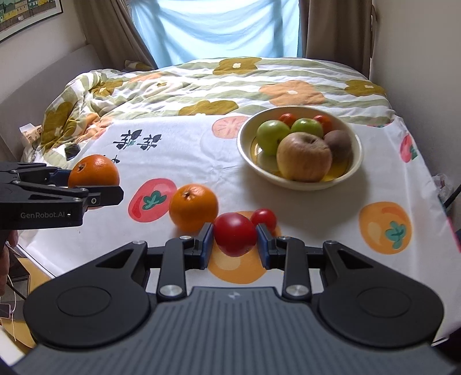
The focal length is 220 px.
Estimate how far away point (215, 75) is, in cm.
112.9
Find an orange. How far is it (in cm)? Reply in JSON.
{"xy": [194, 203], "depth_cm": 24.1}
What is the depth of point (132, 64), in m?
1.524
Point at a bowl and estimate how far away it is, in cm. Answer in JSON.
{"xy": [248, 138], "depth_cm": 35.6}
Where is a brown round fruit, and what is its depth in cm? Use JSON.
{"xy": [303, 155], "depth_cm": 24.8}
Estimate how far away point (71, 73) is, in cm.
111.1
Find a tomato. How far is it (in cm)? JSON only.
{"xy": [234, 232], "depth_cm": 13.3}
